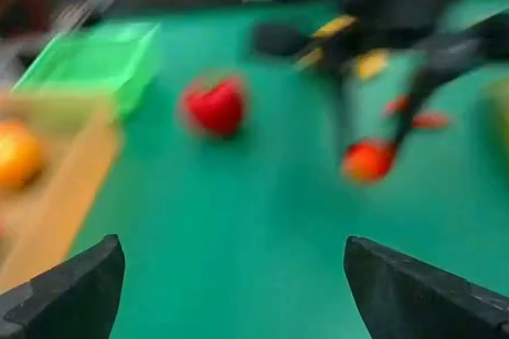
In a selfie-style mirrored version of this photo, is the orange fruit seen at (3, 152) on the left side? -> No
In standard image coordinates, is the x value of the orange fruit seen at (3, 152) less than half the image width? -> Yes
